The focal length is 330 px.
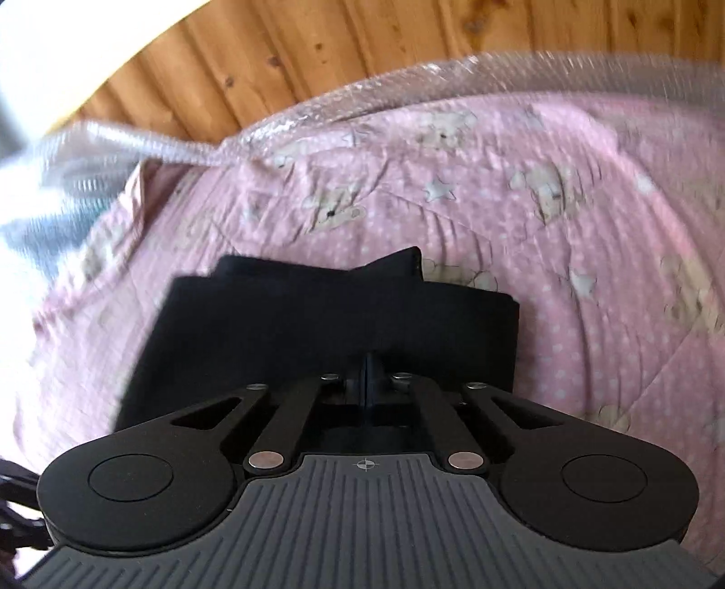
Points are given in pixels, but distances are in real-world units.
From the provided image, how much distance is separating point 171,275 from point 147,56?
300mm

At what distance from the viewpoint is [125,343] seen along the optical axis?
0.271 metres

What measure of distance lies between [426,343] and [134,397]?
0.170 metres

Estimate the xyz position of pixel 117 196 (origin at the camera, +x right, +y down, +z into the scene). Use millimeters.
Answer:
(-397, -150, 415)

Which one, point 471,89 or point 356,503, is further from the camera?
point 471,89

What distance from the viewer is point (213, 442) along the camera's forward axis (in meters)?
0.063

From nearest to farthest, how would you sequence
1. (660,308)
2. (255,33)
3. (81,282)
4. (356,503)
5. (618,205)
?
(356,503)
(660,308)
(618,205)
(255,33)
(81,282)

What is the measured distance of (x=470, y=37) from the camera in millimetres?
256

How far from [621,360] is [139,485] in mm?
197

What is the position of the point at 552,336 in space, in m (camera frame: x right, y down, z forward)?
(0.095, 0.023, 0.161)

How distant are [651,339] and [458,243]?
0.444ft

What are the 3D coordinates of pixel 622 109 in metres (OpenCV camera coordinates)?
(0.243, -0.176, 0.228)

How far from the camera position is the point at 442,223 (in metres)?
0.228

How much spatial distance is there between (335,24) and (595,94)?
0.271 meters

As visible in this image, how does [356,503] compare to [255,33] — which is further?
[255,33]

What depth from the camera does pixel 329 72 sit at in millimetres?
316

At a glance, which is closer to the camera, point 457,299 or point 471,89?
point 457,299

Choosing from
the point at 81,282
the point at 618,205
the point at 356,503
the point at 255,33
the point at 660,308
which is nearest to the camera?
the point at 356,503

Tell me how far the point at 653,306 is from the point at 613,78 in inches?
9.90

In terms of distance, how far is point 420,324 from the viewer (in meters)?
0.145

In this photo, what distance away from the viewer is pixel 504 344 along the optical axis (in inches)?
5.54

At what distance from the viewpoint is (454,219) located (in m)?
0.228

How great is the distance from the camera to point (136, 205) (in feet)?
1.237
